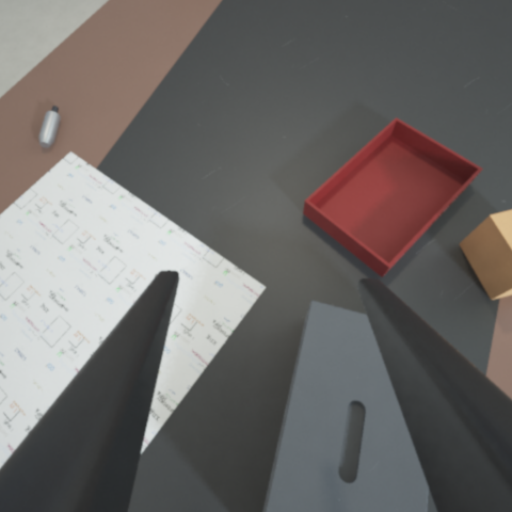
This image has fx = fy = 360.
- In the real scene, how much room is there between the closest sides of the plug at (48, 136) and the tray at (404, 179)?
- 22.7 cm
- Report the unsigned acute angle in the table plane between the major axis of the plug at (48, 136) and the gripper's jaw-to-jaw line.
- 88 degrees
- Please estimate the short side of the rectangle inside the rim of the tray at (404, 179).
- 6.6 cm
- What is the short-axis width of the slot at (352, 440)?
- 0.8 cm
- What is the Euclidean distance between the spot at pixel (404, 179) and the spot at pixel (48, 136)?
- 29.6 cm
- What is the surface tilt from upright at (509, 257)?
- 1 degree
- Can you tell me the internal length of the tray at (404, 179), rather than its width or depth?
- 9.8 cm
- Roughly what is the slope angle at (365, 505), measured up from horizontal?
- 0 degrees
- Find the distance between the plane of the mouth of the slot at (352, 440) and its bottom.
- 0.3 cm
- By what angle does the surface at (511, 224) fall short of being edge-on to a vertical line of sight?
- 90 degrees
